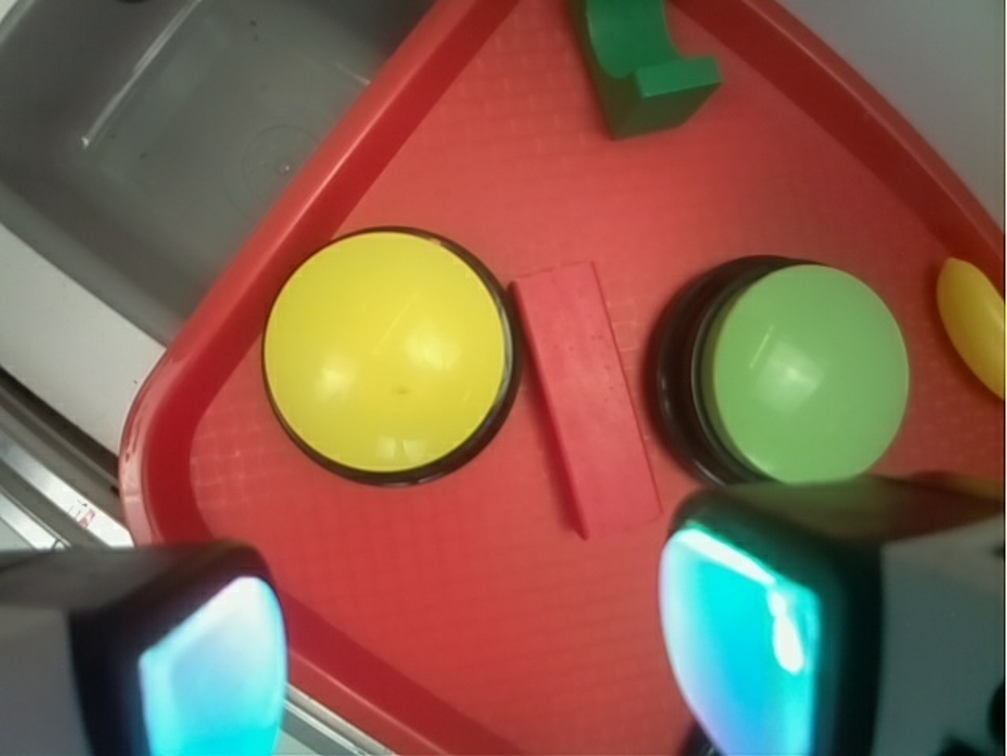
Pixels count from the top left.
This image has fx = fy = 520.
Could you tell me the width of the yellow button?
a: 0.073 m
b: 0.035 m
a

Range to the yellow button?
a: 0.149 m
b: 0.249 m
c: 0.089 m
a

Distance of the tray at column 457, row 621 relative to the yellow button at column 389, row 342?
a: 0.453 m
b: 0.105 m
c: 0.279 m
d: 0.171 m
b

